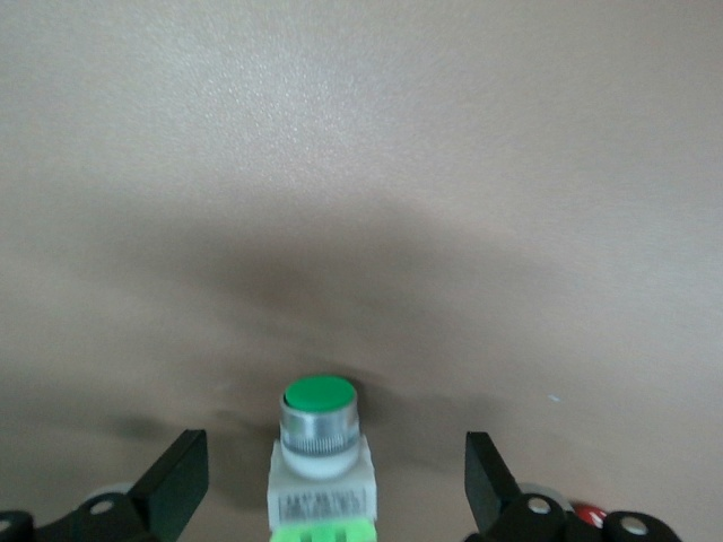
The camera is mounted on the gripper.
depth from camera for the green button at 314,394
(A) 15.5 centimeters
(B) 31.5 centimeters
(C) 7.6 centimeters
A
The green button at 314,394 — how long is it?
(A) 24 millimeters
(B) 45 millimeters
A
